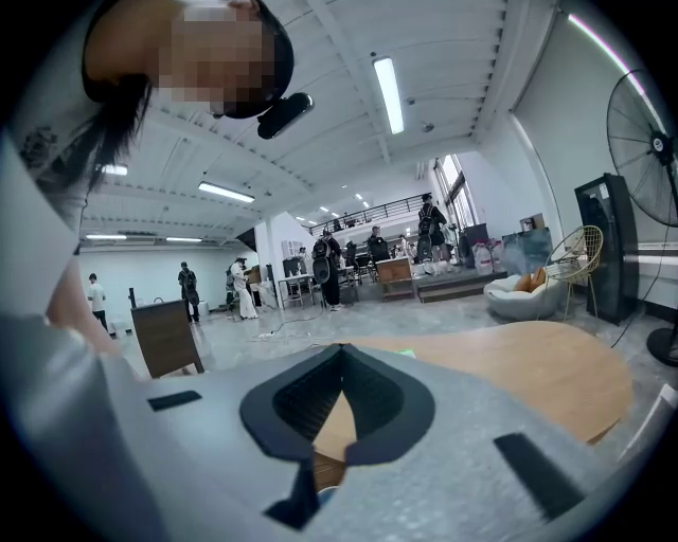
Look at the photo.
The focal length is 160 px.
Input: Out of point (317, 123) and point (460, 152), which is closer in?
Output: point (317, 123)
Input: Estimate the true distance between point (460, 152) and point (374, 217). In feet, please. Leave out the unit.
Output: 12.0
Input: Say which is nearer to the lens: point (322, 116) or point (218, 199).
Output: point (322, 116)
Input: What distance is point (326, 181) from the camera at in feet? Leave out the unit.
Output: 11.4
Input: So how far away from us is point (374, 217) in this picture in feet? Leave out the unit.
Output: 19.0
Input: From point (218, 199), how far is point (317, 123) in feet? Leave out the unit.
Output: 9.4
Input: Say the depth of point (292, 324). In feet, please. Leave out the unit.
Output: 8.2
